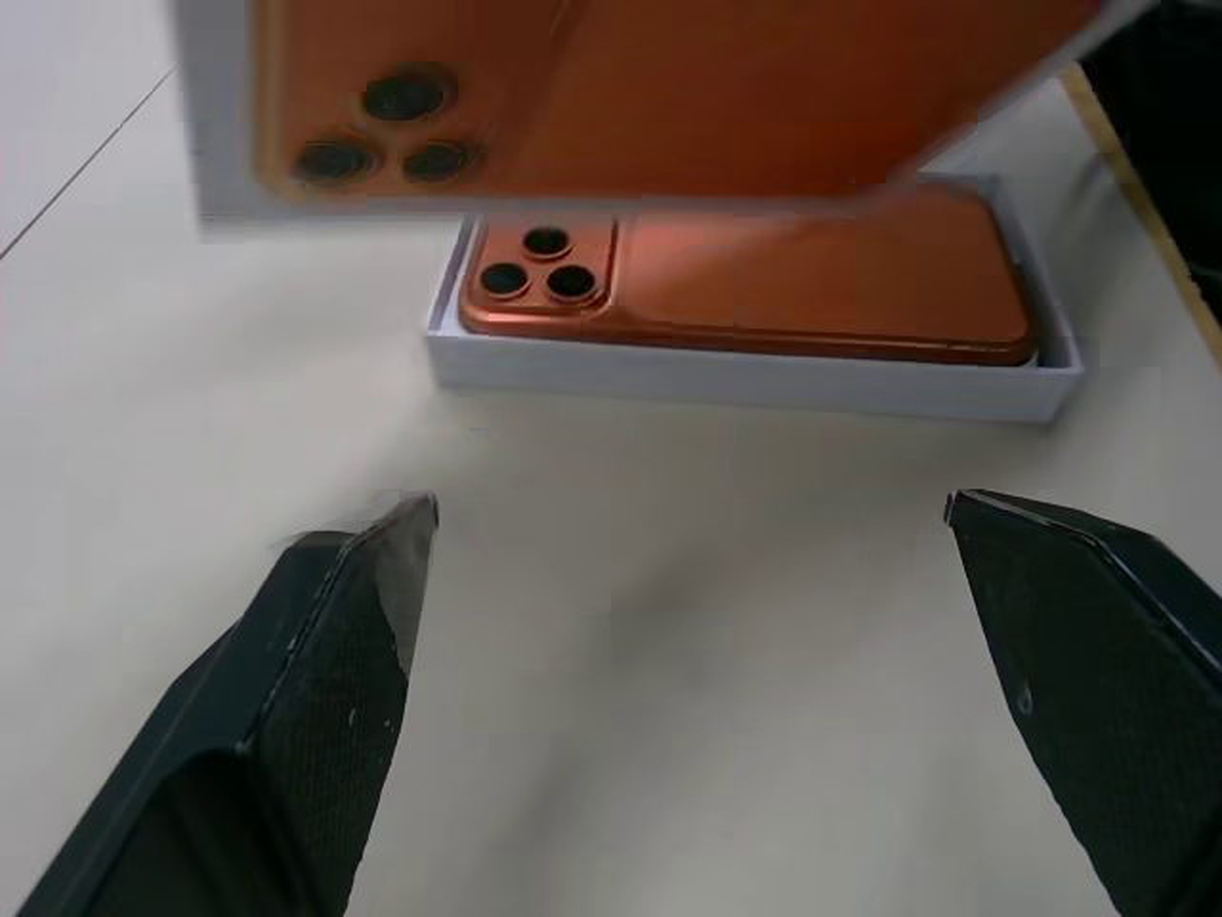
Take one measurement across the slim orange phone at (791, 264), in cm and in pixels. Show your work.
Actual size ≈ 14.8 cm
Endpoints: (473, 248), (1017, 276)
Size in the image = √((1017 − 473)² + (276 − 248)²) = 545 px
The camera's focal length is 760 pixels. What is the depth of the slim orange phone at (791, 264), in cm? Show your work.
Distance = focal length × actual size / size in the image = 760 × 14.8 / 545 = 20.6 cm
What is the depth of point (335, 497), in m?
0.183
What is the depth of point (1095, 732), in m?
0.072
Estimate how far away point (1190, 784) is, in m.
0.061
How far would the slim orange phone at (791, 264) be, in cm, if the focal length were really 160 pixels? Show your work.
Distance = focal length × actual size / size in the image = 160 × 14.8 / 545 = 4.3 cm
